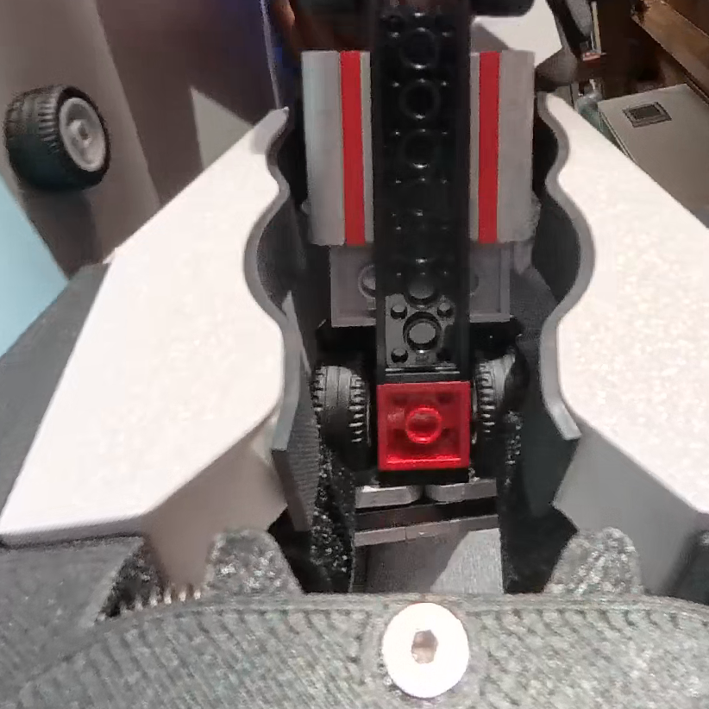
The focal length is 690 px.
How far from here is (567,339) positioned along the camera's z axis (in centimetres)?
8.0

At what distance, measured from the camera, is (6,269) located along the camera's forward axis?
127 mm

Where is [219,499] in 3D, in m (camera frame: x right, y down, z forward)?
(-0.012, 0.012, 0.074)

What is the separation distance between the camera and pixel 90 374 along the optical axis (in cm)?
8.2

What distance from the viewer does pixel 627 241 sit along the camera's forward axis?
0.09 meters

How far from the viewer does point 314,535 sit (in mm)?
111

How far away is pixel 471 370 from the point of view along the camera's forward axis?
122 millimetres

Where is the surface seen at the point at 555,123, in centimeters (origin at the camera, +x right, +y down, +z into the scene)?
(3.5, -4.1, 11.3)

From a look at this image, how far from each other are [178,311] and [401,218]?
4.0 centimetres

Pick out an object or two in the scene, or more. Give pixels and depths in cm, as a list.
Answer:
- lego truck (420, 70): 10.1 cm
- loose wheel (57, 139): 12.7 cm
- red brick (423, 424): 12.1 cm

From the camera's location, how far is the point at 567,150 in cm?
10.7

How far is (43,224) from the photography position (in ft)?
0.45
